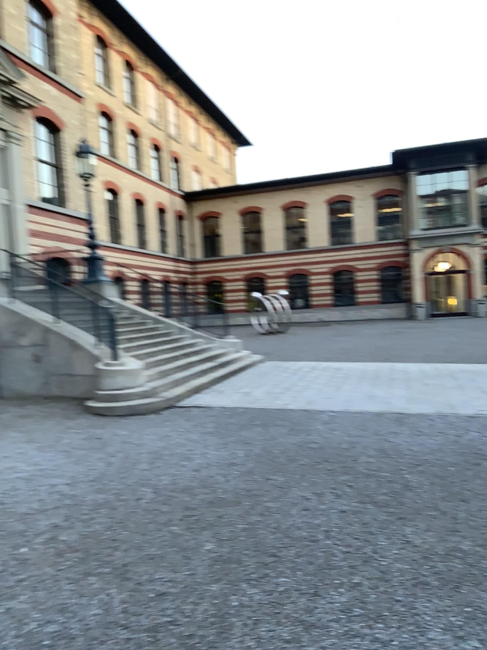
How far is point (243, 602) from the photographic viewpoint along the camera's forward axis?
2877 millimetres

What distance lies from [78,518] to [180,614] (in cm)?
157

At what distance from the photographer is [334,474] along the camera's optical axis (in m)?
4.88

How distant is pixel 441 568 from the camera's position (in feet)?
10.3

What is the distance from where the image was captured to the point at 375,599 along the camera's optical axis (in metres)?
2.83

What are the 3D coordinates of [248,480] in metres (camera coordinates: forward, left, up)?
(4.82, -0.05, -1.44)

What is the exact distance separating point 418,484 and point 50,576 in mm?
2940

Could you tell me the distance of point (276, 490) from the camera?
4547 millimetres

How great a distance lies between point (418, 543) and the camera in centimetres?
348

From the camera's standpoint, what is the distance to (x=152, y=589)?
119 inches

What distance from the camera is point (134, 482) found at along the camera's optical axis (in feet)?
15.8

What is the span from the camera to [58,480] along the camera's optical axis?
494 centimetres

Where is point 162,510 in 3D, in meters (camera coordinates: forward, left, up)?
(4.16, 0.62, -1.48)

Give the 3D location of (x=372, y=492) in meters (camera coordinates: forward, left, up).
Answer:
(4.41, -1.06, -1.42)
